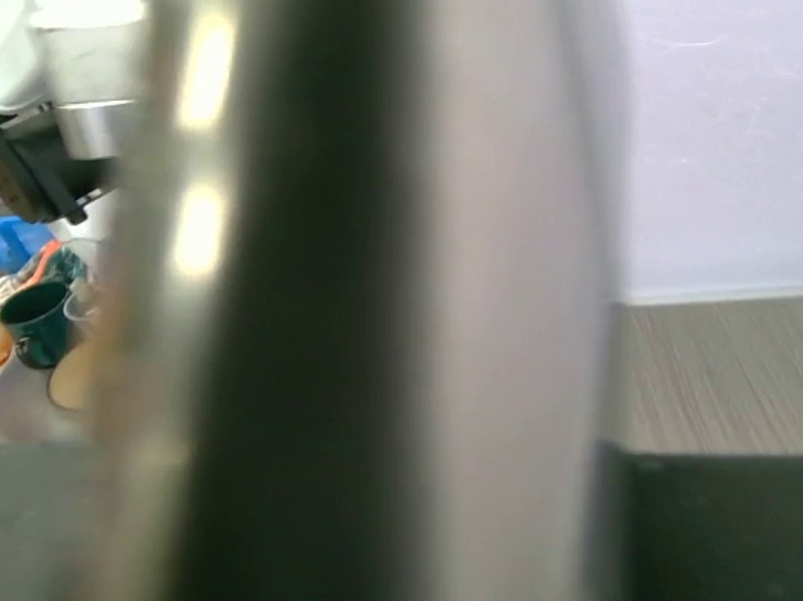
the cup at (31, 313) z-depth (centimetres) = 78
length (the cup at (31, 313)) (centimetres) = 11
